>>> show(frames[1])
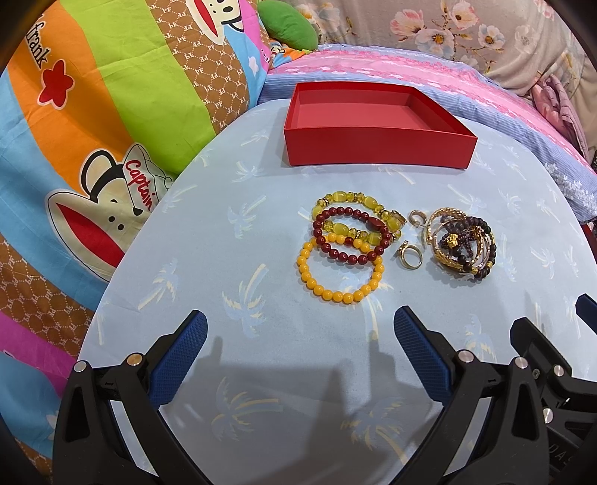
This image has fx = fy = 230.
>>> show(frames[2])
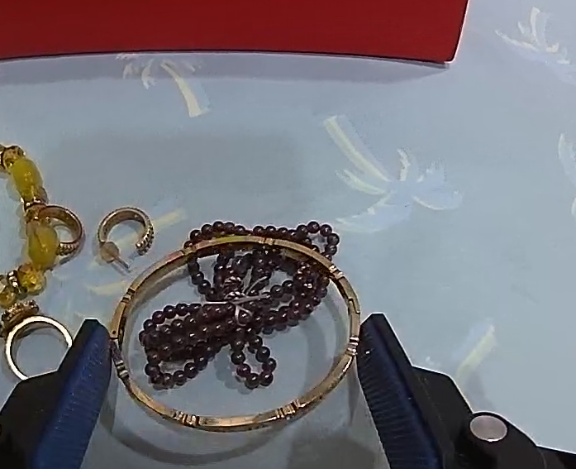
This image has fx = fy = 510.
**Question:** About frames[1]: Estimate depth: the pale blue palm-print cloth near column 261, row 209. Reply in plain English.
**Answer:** That's 22.1 centimetres.

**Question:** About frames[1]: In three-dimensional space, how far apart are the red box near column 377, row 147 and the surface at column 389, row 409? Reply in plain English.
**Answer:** Roughly 24.6 centimetres.

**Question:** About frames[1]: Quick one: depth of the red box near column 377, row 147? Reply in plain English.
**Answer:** The depth is 23.2 centimetres.

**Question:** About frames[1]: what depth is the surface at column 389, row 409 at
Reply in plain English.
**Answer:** It's roughly 10.7 centimetres from the lens.

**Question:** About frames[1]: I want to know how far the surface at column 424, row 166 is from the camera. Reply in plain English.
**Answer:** Looks like 24.3 centimetres.

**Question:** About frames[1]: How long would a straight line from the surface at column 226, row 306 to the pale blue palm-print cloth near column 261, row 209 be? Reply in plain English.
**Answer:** Around 10.1 centimetres, point to point.

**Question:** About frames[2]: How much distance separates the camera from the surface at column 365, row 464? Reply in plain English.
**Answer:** I'd estimate 11.8 centimetres.

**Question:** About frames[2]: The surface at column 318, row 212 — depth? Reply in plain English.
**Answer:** I'd say 15.7 centimetres.

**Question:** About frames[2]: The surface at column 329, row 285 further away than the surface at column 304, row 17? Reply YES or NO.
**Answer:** NO

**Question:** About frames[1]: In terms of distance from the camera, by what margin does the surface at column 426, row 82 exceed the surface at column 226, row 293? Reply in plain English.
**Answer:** 26.3 centimetres, approximately.

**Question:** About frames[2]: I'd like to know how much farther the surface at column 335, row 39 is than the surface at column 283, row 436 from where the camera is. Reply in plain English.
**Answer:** Roughly 6.7 centimetres farther from the camera.

